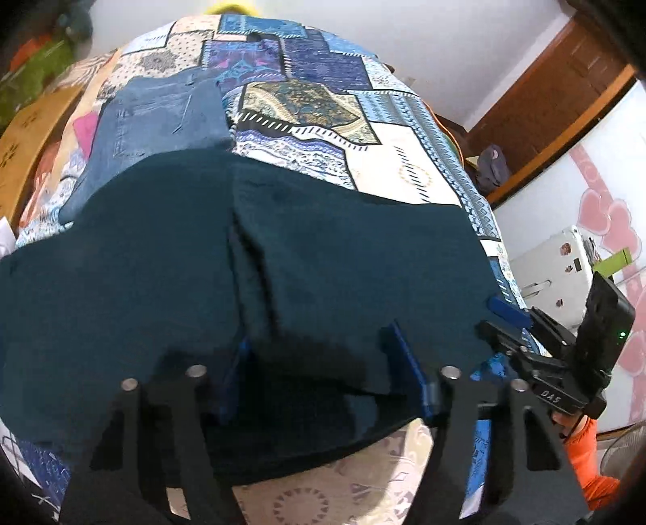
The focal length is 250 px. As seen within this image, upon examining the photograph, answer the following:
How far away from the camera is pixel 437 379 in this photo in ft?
0.23

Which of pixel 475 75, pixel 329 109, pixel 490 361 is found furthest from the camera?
pixel 475 75

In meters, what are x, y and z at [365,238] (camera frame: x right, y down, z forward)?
(0.032, -0.016, 0.188)

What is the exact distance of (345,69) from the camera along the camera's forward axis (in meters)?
0.47

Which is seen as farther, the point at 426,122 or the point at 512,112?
the point at 512,112

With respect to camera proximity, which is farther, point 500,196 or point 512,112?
point 512,112

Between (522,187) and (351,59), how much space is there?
1.15 metres

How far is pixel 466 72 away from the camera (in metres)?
1.28

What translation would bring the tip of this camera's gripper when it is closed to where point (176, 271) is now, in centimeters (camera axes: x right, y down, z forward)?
(-8.9, -2.8, 0.1)

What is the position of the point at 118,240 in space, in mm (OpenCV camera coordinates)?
(-142, -14, 128)

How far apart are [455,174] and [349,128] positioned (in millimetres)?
206

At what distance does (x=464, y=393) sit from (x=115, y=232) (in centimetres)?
21.5

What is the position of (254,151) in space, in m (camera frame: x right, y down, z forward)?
(-0.080, -0.127, 0.263)

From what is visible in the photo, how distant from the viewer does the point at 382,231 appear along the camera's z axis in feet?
0.67

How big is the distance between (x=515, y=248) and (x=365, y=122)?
121.5 centimetres

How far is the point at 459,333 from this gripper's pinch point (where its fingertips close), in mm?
124

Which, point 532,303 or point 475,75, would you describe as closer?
point 532,303

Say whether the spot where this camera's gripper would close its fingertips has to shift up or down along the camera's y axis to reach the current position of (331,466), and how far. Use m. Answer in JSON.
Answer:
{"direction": "down", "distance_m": 0.074}

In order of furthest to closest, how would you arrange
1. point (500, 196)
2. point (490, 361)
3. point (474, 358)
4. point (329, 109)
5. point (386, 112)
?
point (500, 196), point (386, 112), point (329, 109), point (490, 361), point (474, 358)

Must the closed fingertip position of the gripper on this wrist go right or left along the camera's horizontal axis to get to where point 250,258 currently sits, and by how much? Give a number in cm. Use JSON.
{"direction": "left", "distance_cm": 4.4}

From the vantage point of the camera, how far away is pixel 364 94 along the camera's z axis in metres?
0.47

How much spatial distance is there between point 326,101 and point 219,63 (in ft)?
0.98

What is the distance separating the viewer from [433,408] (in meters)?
0.06

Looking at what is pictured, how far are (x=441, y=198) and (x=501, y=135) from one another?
1968mm

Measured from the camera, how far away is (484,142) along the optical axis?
5.439 feet

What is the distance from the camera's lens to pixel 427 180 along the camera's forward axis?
345mm

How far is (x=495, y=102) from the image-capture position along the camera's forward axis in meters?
1.53
